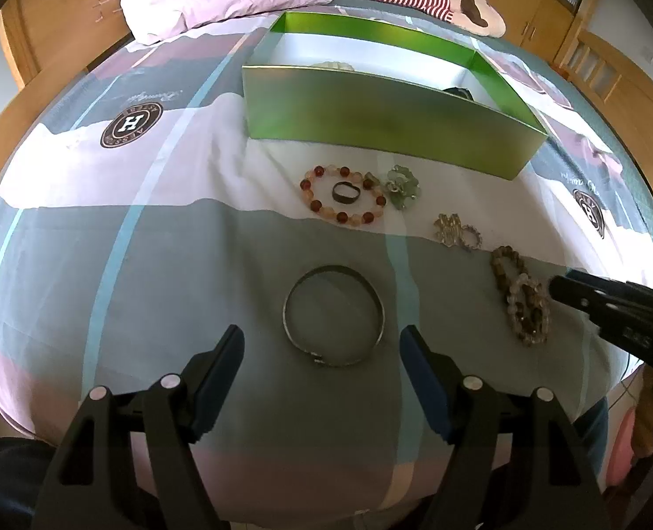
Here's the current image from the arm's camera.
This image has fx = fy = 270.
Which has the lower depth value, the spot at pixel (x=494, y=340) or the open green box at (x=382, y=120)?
The spot at pixel (x=494, y=340)

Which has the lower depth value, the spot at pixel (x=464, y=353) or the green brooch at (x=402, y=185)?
The spot at pixel (x=464, y=353)

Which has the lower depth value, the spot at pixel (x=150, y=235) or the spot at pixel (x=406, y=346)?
The spot at pixel (x=406, y=346)

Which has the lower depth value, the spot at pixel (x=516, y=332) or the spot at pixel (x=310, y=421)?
The spot at pixel (x=310, y=421)

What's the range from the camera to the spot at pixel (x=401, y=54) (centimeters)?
27.7 centimeters

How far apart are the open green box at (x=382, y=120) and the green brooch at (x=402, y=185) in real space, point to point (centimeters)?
5.6 centimeters

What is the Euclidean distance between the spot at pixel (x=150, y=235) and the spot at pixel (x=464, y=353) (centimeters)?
22.9 centimeters

